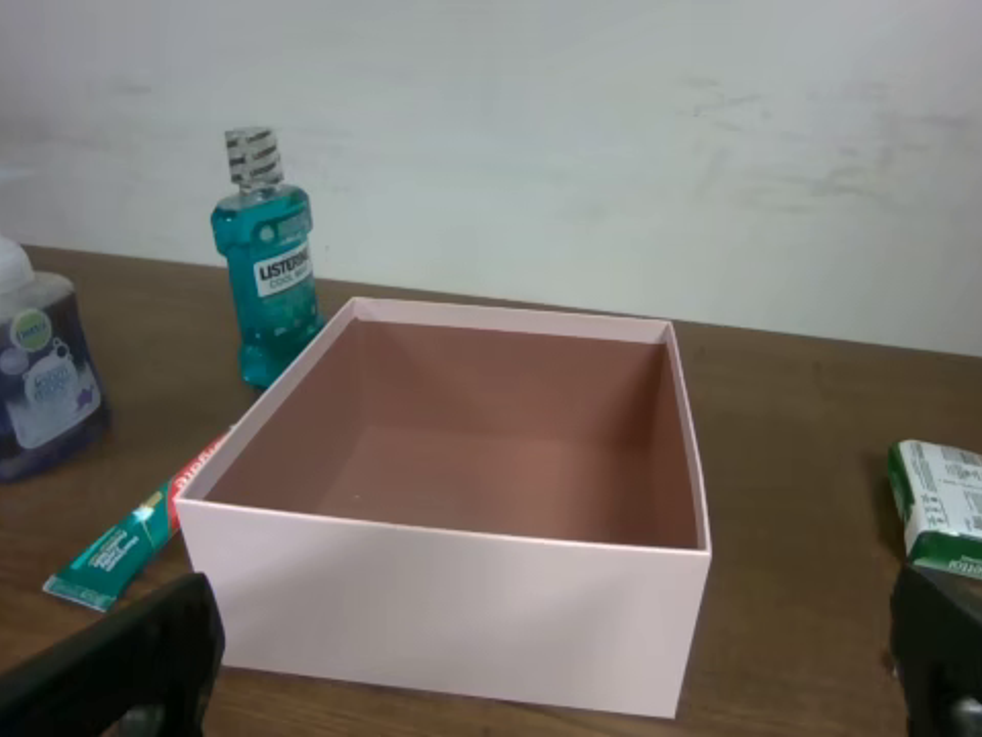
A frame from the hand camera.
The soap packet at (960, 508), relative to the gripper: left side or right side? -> right
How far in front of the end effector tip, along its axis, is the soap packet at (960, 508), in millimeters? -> 215 millimeters
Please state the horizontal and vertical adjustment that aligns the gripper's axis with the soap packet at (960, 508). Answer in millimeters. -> right: 222 millimeters and down: 142 millimeters
